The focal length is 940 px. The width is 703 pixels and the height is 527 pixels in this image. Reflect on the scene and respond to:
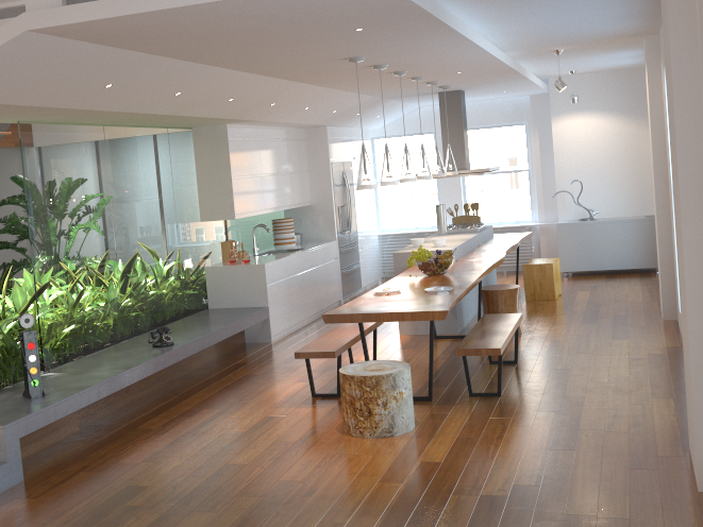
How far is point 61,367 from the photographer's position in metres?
7.20

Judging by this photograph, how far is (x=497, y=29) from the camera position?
750 cm

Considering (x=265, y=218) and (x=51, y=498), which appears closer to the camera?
(x=51, y=498)

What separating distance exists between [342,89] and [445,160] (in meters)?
2.12

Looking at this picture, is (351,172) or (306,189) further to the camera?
(351,172)

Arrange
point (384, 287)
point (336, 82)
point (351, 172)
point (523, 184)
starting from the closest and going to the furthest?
point (384, 287), point (336, 82), point (351, 172), point (523, 184)

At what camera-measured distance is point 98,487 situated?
17.8 feet

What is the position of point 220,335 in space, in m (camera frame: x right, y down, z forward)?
(-1.18, 0.64, 8.46)

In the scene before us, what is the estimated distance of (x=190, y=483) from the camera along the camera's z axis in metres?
5.36

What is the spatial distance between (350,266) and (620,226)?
3.59 m

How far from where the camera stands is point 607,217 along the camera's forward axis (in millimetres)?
13011

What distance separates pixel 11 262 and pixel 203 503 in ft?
21.1

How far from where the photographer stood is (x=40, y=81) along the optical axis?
5430mm

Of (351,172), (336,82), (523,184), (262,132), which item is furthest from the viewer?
(523,184)

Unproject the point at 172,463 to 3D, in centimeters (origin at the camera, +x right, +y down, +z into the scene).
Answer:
(-109, 122, 576)

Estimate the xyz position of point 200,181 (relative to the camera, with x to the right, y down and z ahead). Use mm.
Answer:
(-1564, -853, 9673)

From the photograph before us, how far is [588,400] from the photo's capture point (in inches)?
257

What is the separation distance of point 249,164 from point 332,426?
14.4ft

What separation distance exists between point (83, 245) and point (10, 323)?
87cm

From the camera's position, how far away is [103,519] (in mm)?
4896

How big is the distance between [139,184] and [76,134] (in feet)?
3.54

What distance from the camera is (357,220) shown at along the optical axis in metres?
13.0

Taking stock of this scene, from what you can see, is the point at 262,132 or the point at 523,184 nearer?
the point at 262,132
